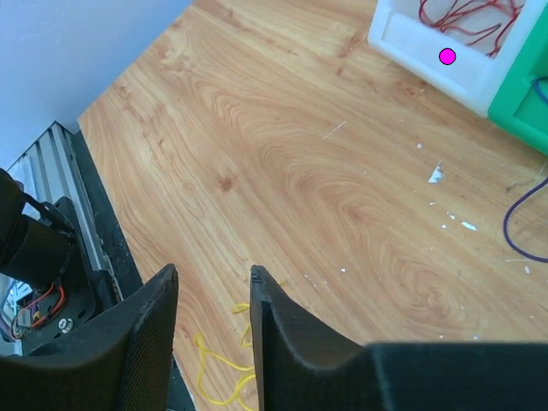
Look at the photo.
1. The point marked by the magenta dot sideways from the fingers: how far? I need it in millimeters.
142 millimeters right.
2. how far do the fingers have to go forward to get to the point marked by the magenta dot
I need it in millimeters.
162 millimeters.
